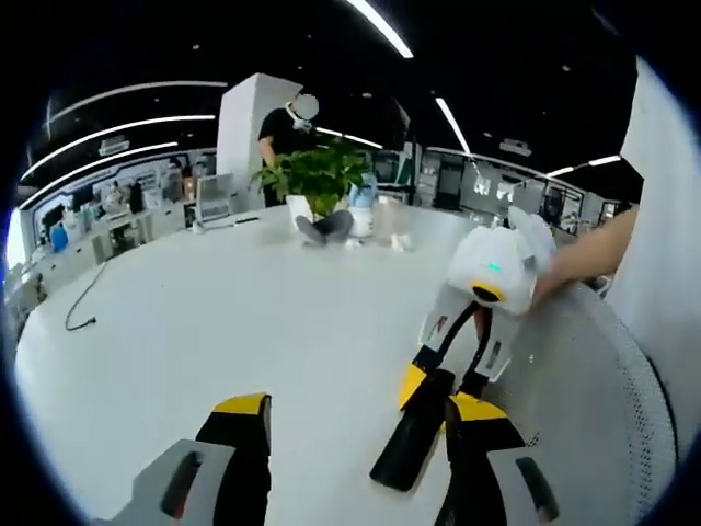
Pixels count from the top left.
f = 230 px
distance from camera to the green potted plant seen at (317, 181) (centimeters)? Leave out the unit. 62.8
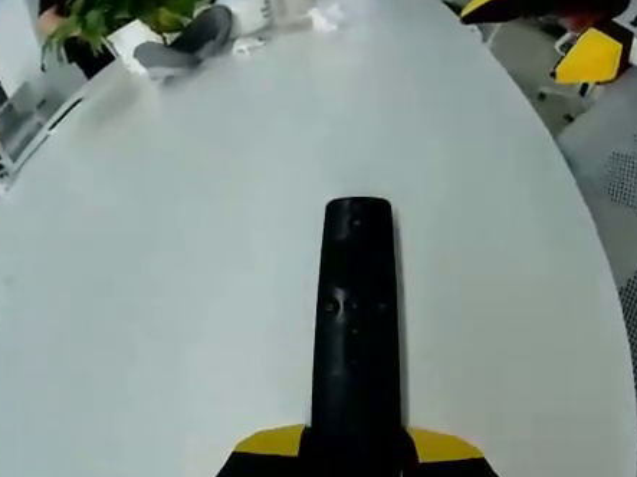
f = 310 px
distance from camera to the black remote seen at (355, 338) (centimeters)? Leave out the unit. 11.8
